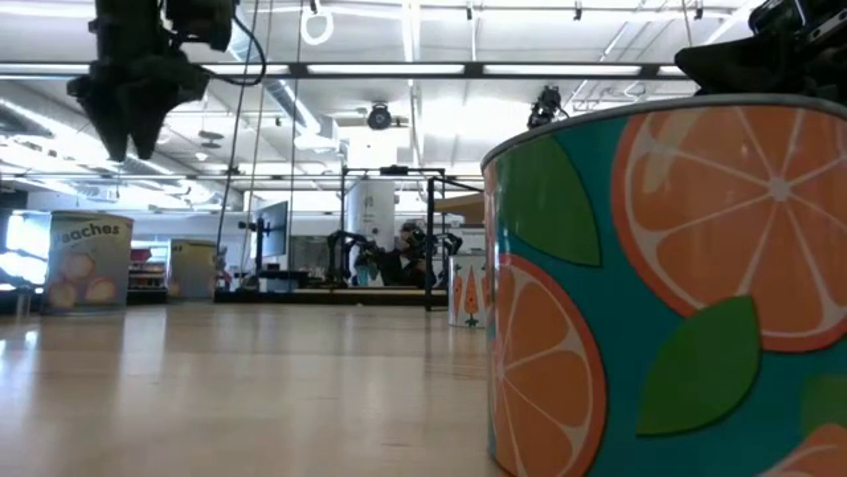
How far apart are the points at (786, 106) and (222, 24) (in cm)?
59.7
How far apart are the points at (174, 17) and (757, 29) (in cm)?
62.3
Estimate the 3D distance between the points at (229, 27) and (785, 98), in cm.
58.5
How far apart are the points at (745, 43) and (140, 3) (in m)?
0.596
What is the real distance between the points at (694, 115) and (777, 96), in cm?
8.4
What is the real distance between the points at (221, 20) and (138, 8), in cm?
8.4
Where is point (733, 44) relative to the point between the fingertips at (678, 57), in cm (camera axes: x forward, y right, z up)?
-1.4, 4.0, 0.6
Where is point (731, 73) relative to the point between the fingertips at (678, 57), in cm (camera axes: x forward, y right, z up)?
-1.8, 3.4, -2.1
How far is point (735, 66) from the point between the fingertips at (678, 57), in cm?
4.5
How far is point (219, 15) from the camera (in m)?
0.510
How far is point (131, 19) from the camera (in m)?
0.461
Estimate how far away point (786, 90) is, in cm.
37.7
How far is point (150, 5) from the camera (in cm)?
47.5
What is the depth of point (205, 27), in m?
0.512
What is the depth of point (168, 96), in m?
0.460
